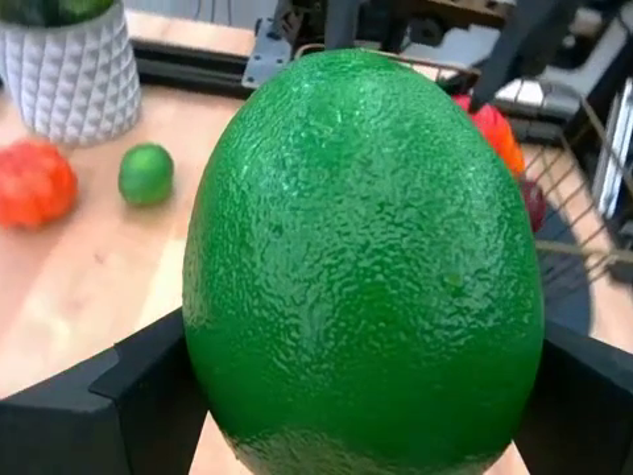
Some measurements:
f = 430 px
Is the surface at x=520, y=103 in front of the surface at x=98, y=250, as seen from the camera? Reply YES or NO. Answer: NO
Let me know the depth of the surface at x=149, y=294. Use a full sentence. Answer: The surface at x=149, y=294 lies at roughly 36.2 centimeters from the camera.
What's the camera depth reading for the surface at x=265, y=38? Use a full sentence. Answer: From the viewpoint of this photo, the surface at x=265, y=38 is 60.6 centimeters away.
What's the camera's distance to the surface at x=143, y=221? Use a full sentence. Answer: The picture puts the surface at x=143, y=221 at a depth of 40.9 centimeters.
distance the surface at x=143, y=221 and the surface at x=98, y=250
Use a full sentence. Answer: The segment joining the surface at x=143, y=221 and the surface at x=98, y=250 has a length of 4.9 centimeters.
